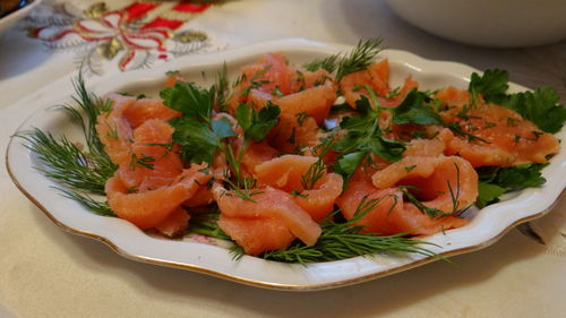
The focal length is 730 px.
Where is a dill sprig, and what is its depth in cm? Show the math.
Position in the image: (348, 242)
Endpoints: (262, 256), (434, 245)
Apparent size = sqrt((434 - 262)^2 + (256 - 245)^2) = 172 px
Actual size ≈ 8.4 cm
Depth = focal length * actual size / apparent size = 730 * 8.4 / 172 = 35.7 cm
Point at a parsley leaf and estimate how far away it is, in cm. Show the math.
Position in the image: (196, 121)
Endpoints: (180, 82), (211, 162)
Apparent size = sqrt((211 - 180)^2 + (162 - 82)^2) = 86 px
Actual size ≈ 4.7 cm
Depth = focal length * actual size / apparent size = 730 * 4.7 / 86 = 39.9 cm
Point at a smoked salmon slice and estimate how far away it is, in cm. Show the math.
Position in the image: (389, 211)
Endpoints: (339, 197), (466, 223)
Apparent size = sqrt((466 - 339)^2 + (223 - 197)^2) = 130 px
Actual size ≈ 6.5 cm
Depth = focal length * actual size / apparent size = 730 * 6.5 / 130 = 36.5 cm
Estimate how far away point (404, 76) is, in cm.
48.4
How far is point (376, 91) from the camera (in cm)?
47.0
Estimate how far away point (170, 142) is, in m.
0.407
